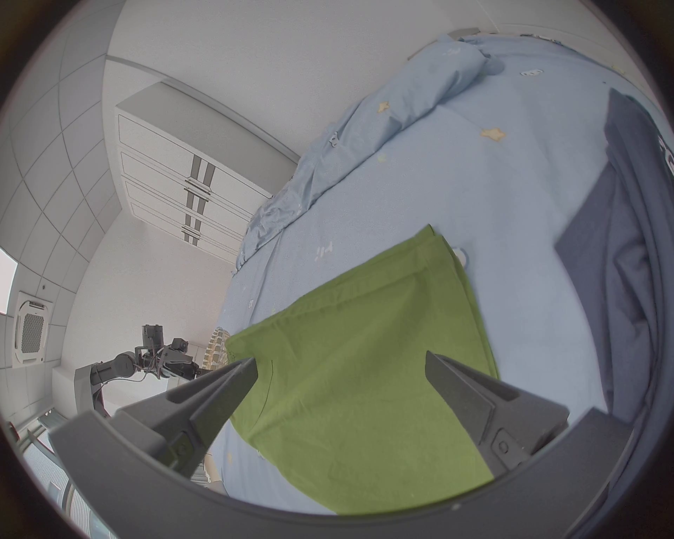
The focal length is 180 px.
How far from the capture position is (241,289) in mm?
828

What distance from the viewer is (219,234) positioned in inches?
68.88

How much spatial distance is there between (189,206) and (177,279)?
4.567 ft

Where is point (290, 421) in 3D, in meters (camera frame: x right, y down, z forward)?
(-0.058, 0.192, 0.187)

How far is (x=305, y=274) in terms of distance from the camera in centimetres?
37.3

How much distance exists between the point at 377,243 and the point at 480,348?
0.584 feet

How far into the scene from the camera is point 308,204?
0.533 m

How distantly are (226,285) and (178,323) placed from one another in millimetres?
1060

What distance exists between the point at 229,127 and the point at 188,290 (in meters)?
2.301

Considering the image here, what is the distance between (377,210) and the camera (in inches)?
11.17

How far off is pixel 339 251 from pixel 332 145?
36.6cm

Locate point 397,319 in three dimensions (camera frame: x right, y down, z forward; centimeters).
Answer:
(5.9, 4.7, 16.8)

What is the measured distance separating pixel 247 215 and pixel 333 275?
1476 mm

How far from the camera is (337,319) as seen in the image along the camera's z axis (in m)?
0.226

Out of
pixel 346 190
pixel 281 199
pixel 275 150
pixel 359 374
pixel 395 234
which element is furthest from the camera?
pixel 275 150

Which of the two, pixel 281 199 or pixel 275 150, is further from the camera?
pixel 275 150

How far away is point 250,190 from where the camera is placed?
121.3 centimetres

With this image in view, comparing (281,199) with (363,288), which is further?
(281,199)

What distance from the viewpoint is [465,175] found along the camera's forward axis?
0.581 ft

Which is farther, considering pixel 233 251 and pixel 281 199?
pixel 233 251

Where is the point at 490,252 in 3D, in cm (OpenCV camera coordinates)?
(13.7, -1.6, 13.2)

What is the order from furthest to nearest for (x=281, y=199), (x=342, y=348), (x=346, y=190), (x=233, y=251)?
(x=233, y=251)
(x=281, y=199)
(x=346, y=190)
(x=342, y=348)

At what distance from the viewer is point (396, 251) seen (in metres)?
0.212
